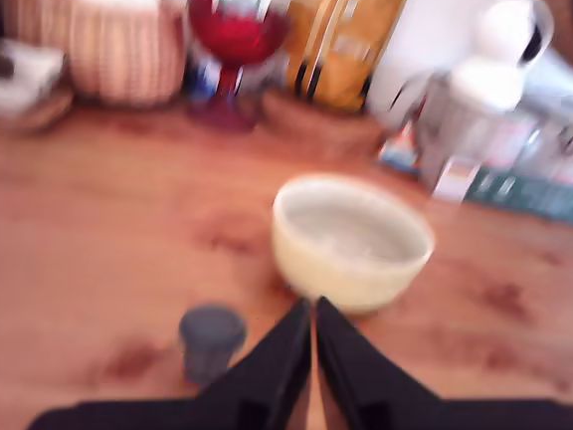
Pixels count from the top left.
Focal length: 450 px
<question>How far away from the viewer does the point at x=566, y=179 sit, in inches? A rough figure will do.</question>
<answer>22 inches</answer>
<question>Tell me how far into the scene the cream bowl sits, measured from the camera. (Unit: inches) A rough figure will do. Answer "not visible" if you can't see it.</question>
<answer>15 inches</answer>
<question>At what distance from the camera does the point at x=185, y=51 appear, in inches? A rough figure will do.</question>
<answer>23 inches</answer>
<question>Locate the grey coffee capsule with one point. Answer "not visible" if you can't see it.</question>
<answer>x=212, y=340</answer>
